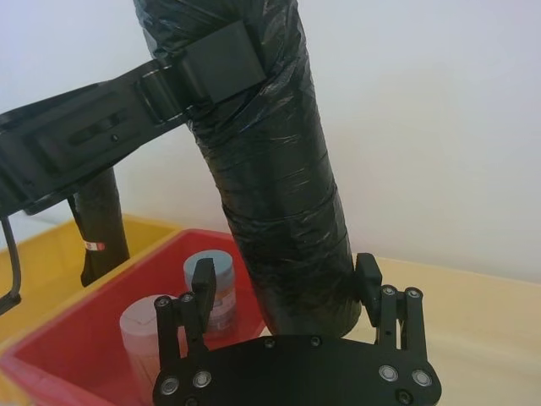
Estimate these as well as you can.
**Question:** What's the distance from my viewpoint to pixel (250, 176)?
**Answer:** I'd estimate 11.8 centimetres.

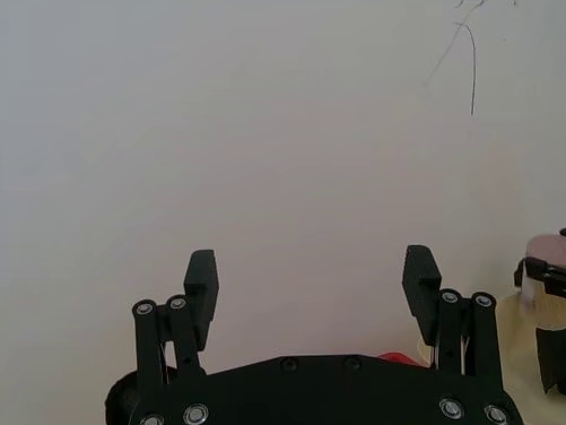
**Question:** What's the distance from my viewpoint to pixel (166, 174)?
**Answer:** I'd estimate 37.4 centimetres.

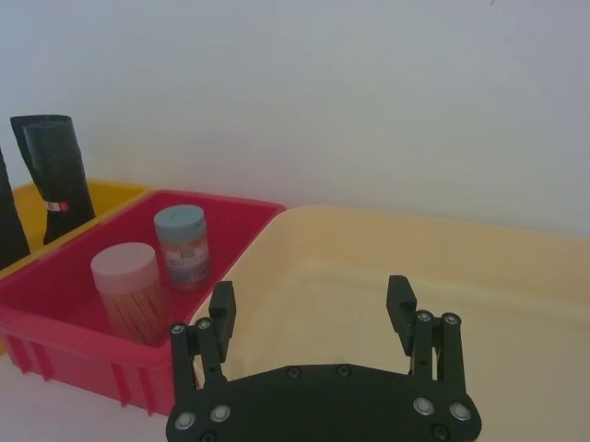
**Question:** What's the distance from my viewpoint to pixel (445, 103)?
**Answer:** I'd estimate 36.4 centimetres.

